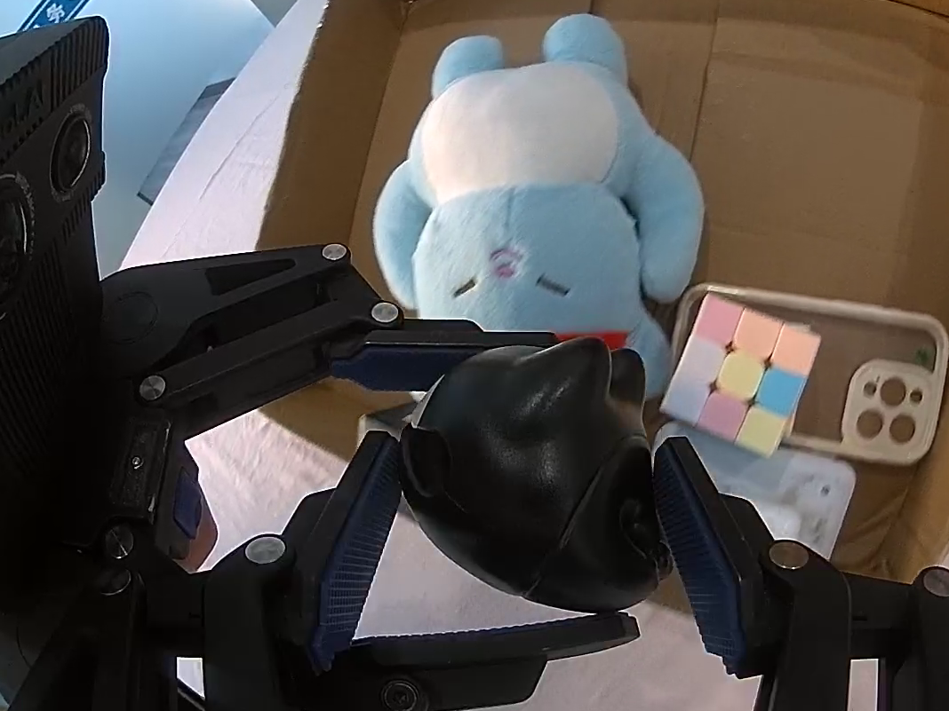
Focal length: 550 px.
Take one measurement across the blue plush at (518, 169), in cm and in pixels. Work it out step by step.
True size ≈ 15.8 cm
Edges: (413, 133), (702, 233)
Size in pixels = √((702 - 413)² + (233 - 133)²) = 306 px
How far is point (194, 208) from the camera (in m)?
0.643
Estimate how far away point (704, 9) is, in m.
0.294
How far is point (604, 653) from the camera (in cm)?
26.1
